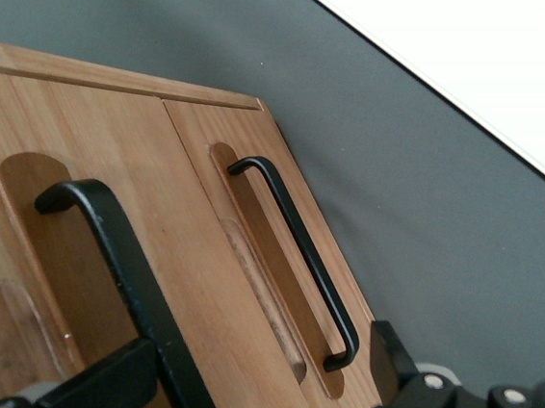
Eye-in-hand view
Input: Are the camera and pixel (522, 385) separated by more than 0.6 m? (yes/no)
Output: no
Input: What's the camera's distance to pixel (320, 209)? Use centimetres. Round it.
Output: 40 cm
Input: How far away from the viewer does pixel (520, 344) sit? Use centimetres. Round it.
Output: 34 cm
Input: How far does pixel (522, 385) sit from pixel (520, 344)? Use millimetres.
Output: 42 mm
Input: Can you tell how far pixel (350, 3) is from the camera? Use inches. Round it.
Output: 14 in
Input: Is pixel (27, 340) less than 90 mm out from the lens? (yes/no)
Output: no
